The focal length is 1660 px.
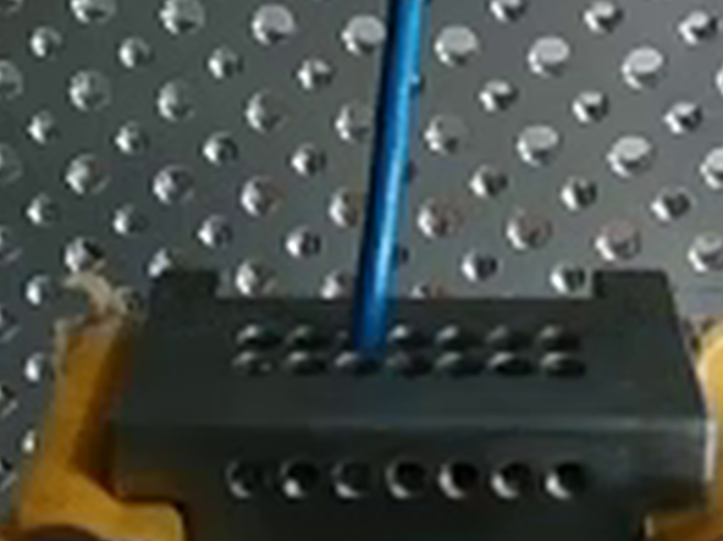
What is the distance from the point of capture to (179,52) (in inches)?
14.20

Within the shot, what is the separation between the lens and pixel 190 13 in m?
0.357

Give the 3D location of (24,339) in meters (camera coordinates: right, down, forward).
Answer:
(-0.079, 0.016, 0.392)

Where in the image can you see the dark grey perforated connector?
[411,383]

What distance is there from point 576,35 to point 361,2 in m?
0.046

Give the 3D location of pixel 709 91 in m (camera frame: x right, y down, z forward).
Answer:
(0.074, -0.038, 0.350)

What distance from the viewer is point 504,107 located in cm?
35.7

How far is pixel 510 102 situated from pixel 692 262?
54 mm

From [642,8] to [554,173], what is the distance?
41mm

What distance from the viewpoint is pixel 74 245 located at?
38.2 centimetres

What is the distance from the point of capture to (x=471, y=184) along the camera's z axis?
365 millimetres

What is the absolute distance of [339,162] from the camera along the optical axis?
36.6 centimetres

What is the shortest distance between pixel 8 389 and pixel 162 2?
0.106 meters

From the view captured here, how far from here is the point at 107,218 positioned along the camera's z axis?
378 millimetres

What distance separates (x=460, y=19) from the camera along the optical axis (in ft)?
1.149
